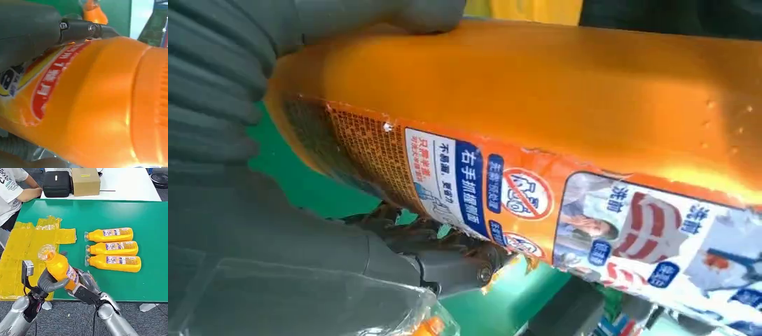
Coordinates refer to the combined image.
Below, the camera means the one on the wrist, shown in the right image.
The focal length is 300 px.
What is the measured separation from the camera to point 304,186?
22.3cm

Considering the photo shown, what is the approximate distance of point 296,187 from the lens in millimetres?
221
